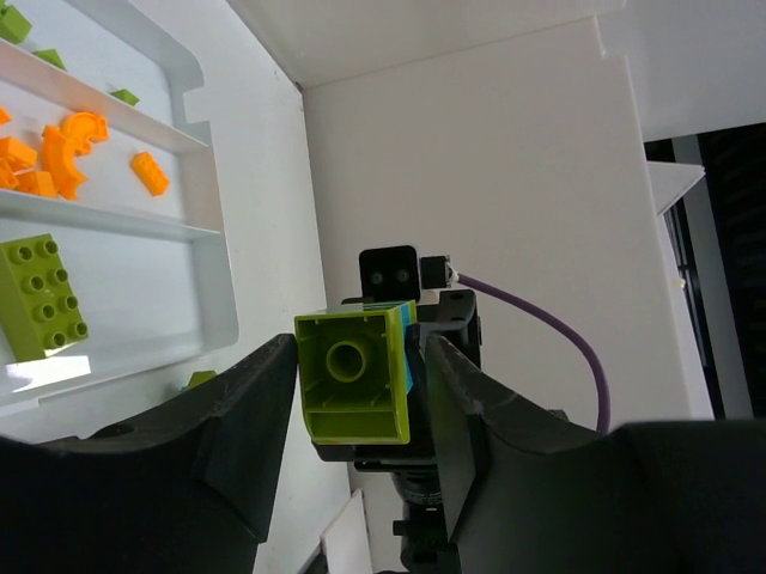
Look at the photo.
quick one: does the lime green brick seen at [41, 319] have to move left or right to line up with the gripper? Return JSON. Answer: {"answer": "right"}
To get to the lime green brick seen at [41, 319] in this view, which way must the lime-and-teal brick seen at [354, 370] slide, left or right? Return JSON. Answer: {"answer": "left"}
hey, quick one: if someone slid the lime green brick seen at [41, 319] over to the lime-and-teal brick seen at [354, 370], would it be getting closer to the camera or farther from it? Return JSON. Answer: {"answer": "closer"}
